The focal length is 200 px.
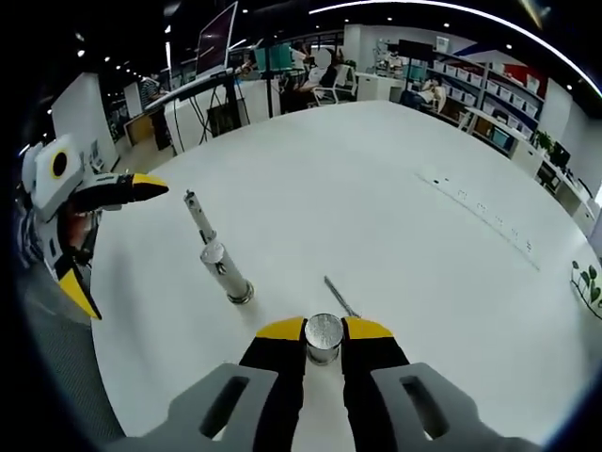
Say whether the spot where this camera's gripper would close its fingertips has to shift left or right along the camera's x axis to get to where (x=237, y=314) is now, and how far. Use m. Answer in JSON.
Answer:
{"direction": "left", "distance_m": 0.071}

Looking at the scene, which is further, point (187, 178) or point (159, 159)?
point (159, 159)

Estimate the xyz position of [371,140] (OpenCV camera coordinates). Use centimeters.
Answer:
(12.9, -19.9, 39.7)

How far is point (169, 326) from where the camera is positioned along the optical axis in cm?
14.1

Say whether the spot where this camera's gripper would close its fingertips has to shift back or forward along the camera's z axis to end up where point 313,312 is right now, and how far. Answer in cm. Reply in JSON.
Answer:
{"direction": "forward", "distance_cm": 3.5}

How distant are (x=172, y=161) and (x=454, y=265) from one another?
0.577m

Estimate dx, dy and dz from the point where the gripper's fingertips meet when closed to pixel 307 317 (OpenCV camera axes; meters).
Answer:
(-0.009, 0.011, 0.031)

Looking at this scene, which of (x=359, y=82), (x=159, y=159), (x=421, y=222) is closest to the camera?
(x=421, y=222)

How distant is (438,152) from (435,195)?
21.3cm

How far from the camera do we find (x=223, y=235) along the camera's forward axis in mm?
219

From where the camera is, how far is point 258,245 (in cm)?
20.9

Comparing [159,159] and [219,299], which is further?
[159,159]

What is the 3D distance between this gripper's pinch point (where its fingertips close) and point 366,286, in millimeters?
68

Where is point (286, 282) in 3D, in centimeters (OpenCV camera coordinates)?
(-2.4, 4.8, 18.0)

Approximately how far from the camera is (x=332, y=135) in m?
0.414

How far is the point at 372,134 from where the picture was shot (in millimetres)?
426

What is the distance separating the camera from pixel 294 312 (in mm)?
161

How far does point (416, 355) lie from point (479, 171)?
0.456m

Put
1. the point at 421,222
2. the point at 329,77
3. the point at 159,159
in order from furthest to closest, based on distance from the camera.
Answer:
the point at 159,159, the point at 329,77, the point at 421,222

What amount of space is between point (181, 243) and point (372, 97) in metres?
3.448

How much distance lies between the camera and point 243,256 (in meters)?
0.200

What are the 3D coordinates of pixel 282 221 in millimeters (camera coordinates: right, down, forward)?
(-35, -10, 232)

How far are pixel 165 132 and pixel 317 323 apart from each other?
3.681 metres

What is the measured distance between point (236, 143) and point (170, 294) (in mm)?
358

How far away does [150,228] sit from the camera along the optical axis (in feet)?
0.754

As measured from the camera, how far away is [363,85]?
2.596 meters
